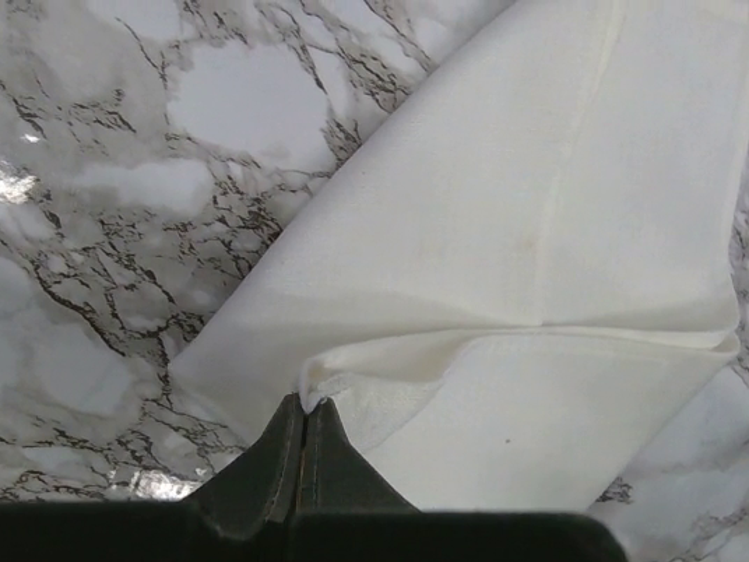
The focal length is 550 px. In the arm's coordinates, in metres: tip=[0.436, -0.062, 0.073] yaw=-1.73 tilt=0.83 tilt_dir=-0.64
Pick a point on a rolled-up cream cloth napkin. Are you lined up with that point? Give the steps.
Rolled-up cream cloth napkin: at (502, 290)
Where the gripper would land if lowered straight down: (253, 377)
Gap right in the image ~ 0.111 m
Gap up in the image ~ 0.027 m
Image right, in the arm's axes = (cos(yaw), sin(yaw)) = (cos(-1.73), sin(-1.73)) = (-0.159, -0.987)
Image up, in the arm's axes = (-sin(yaw), cos(yaw)) = (0.987, -0.159)
Move = gap right * image right + gap up * image up = 0.111 * (-0.159, -0.987) + 0.027 * (0.987, -0.159) = (0.009, -0.114) m
Goal = tip + move = (0.436, -0.062) + (0.009, -0.114) = (0.445, -0.176) m
Length of the move = sqrt(0.009**2 + (-0.114)**2) = 0.114 m
Lined up (within 0.02 m)? 0.114 >= 0.02, so no
